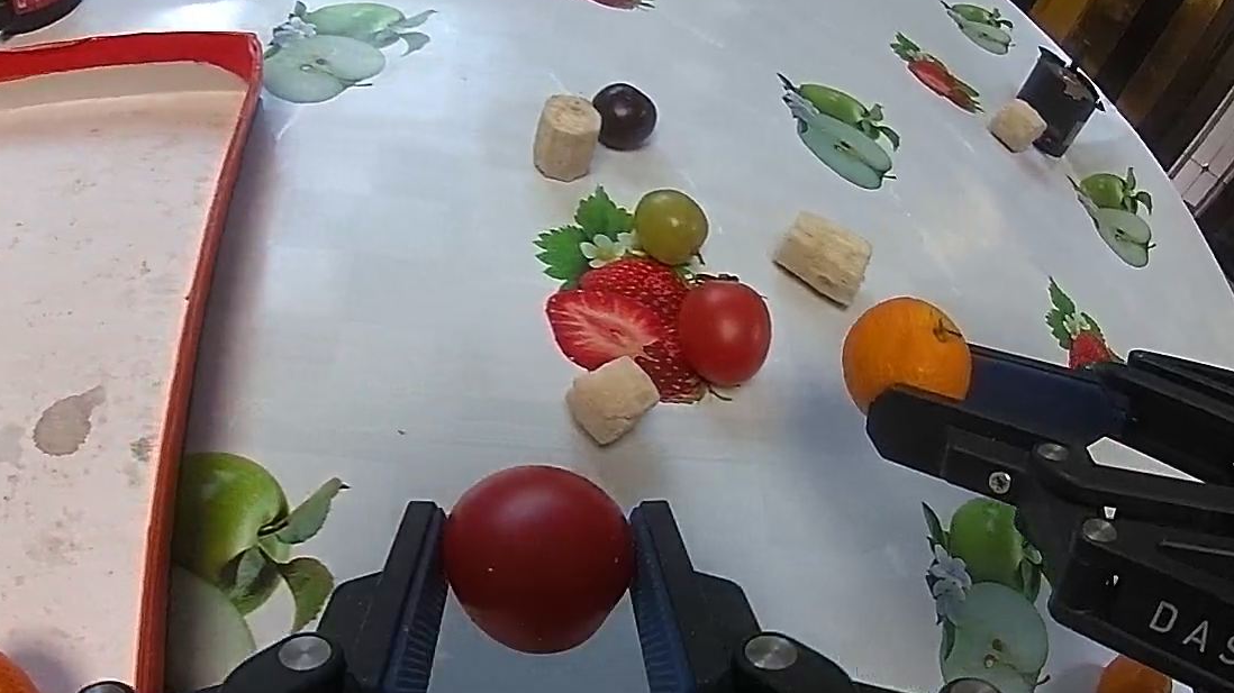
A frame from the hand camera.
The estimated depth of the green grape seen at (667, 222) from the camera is 241 mm.
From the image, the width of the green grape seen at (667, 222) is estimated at 27 mm.
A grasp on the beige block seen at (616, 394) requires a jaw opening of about 24 mm.
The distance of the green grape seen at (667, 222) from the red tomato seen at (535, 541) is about 162 mm.
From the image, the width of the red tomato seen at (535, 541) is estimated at 31 mm.
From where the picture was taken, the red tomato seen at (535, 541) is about 106 mm away.
